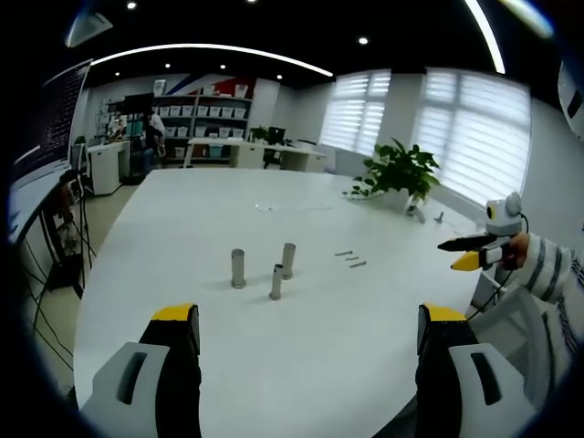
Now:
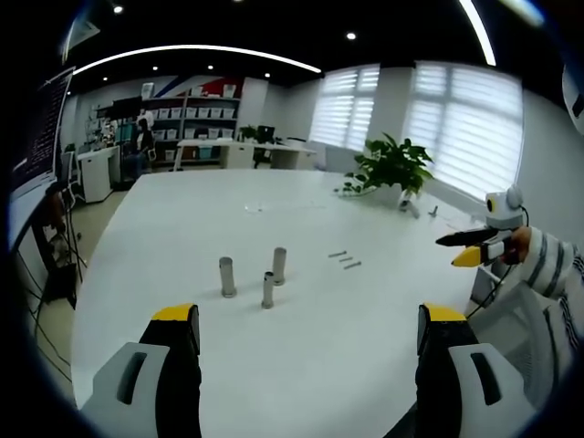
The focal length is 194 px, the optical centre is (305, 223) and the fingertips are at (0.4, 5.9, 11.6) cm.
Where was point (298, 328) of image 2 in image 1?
[304, 321]
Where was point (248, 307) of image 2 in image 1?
[256, 299]
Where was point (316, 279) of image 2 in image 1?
[322, 276]
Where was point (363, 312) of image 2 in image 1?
[366, 309]
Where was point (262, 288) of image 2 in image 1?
[271, 280]
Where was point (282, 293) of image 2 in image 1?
[290, 287]
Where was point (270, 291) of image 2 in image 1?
[278, 284]
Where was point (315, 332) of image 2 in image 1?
[319, 325]
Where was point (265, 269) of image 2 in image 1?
[275, 262]
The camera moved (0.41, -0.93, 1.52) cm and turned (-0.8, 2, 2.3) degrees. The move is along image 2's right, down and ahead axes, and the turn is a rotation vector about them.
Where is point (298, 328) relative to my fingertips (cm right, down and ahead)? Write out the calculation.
In image 1: (304, 321)
Lens distortion: too large to triangulate
Depth by eye ≈ 24.4 cm
Right of the camera ≈ -1.0 cm
Down from the camera ≈ 14.8 cm
Offset = (right, down, depth) − fingertips = (-1.0, 14.8, 24.4) − (0.4, 5.9, 11.6) = (-1.4, 8.9, 12.8) cm
Between the fingers? no
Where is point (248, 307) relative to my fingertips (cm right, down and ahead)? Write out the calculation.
In image 1: (256, 299)
Lens distortion: small
Without the rotation = (256, 299) rotated by (0.8, -2, -2.3) degrees = (252, 299)
Shift in y = 299 − 307 = -8 px, too small to triangulate
Depth by eye ≈ 25.9 cm
Right of the camera ≈ -8.4 cm
Down from the camera ≈ 12.5 cm
Offset = (right, down, depth) − fingertips = (-8.4, 12.5, 25.9) − (0.4, 5.9, 11.6) = (-8.8, 6.6, 14.3) cm
Between the fingers? no
